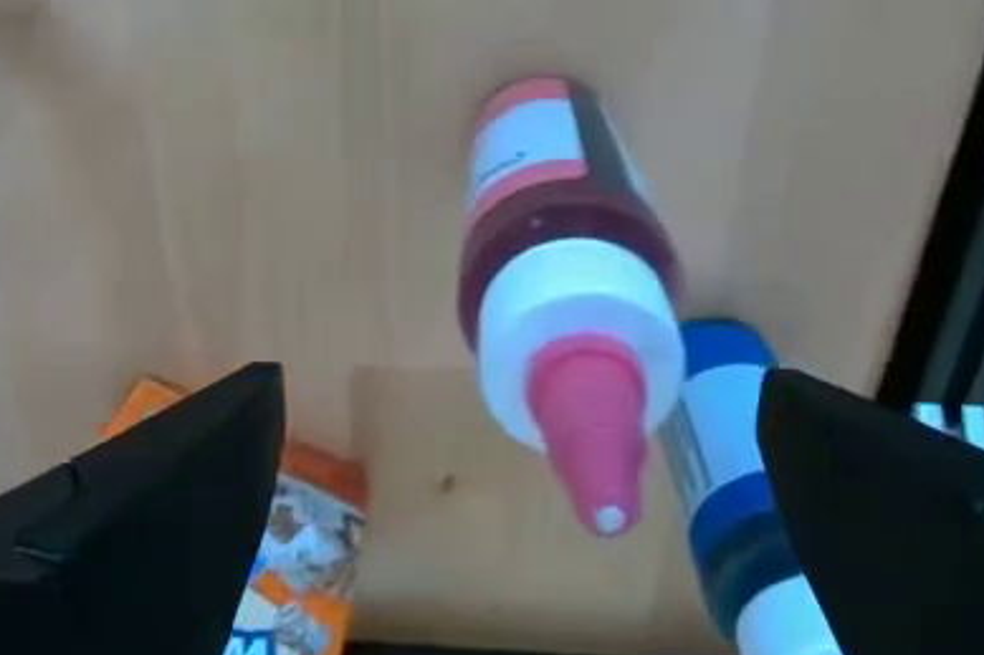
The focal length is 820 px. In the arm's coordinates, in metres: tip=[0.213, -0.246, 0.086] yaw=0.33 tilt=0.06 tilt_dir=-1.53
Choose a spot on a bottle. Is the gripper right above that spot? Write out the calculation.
Bottle: at (567, 279)
Spot straight below the gripper: (518, 401)
Gap right in the picture ≈ 0.007 m
Gap up in the picture ≈ 0.017 m
Picture right, in the arm's axes = (cos(yaw), sin(yaw)) = (cos(0.33), sin(0.33)) = (0.946, 0.324)
Picture up, in the arm's axes = (-sin(yaw), cos(yaw)) = (-0.324, 0.946)
Move = gap right · picture right + gap up · picture up = 0.007 · (0.946, 0.324) + 0.017 · (-0.324, 0.946) = (0.001, 0.018) m
Target = tip + move = (0.213, -0.246) + (0.001, 0.018) = (0.214, -0.228) m
Length of the move = √(0.001² + 0.018²) = 0.018 m
Lined up (within 0.02 m)? 0.018 < 0.02, so yes
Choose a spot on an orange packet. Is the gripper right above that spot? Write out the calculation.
Orange packet: at (287, 646)
Spot straight below the gripper: (518, 401)
Gap right in the picture ≈ -0.045 m
Gap up in the picture ≈ -0.088 m
Picture right, in the arm's axes = (cos(yaw), sin(yaw)) = (cos(0.33), sin(0.33)) = (0.946, 0.324)
Picture up, in the arm's axes = (-sin(yaw), cos(yaw)) = (-0.324, 0.946)
Move = gap right · picture right + gap up · picture up = -0.045 · (0.946, 0.324) + (-0.088) · (-0.324, 0.946) = (-0.014, -0.098) m
Target = tip + move = (0.213, -0.246) + (-0.014, -0.098) = (0.199, -0.344) m
Length of the move = √((-0.014)² + (-0.098)²) = 0.099 m
Lined up (within 0.02 m)? 0.099 ≥ 0.02, so no
